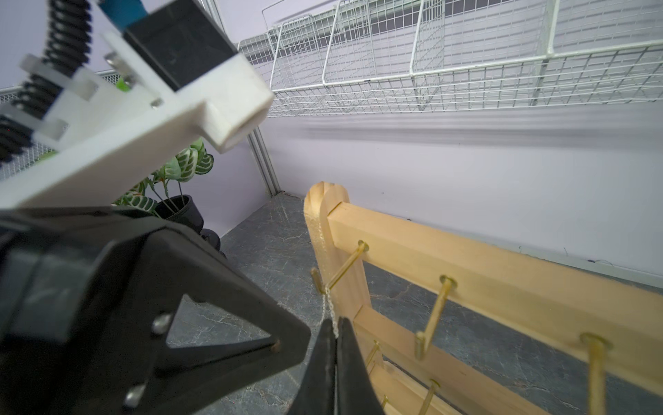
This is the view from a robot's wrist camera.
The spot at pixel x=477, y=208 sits 43.1 centimetres from the camera.
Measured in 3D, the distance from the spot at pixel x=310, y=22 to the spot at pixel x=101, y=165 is 43.7 centimetres.
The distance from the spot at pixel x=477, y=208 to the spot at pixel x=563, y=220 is 11.6 centimetres.
